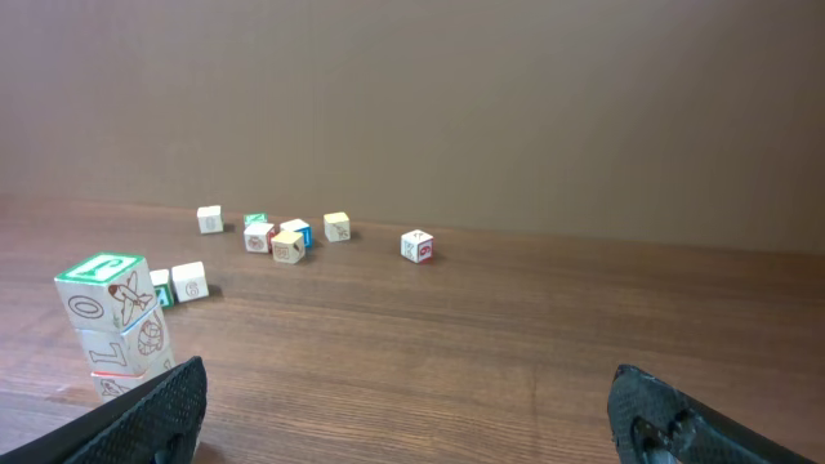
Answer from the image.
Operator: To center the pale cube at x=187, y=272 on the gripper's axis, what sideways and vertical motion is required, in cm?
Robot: To center the pale cube at x=187, y=272 on the tool axis, the gripper moves 24.0 cm to the left and 15.5 cm down.
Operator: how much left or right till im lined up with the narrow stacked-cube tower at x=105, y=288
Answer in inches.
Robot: It comes to 6.0 in to the left.
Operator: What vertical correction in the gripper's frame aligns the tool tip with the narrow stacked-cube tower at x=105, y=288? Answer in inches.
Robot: The up/down offset of the narrow stacked-cube tower at x=105, y=288 from the tool axis, in the tool frame, is 1.6 in down.
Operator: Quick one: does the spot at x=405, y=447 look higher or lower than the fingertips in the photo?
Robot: In the photo, the spot at x=405, y=447 appears lower than the fingertips.
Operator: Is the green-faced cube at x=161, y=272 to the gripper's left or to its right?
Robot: Hmm, left.
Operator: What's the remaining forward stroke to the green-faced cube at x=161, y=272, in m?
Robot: 0.314 m in the pointing direction.
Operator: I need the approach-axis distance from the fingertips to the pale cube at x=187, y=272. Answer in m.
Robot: Close to 0.315 m.
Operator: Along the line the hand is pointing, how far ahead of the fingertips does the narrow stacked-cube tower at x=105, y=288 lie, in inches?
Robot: The narrow stacked-cube tower at x=105, y=288 is 4.1 in ahead.
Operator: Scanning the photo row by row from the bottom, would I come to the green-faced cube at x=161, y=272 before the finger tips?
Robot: No.
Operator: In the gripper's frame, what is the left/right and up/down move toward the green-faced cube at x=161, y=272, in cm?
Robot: The alignment correction needed for the green-faced cube at x=161, y=272 in the tool frame is 26.7 cm to the left and 15.4 cm down.
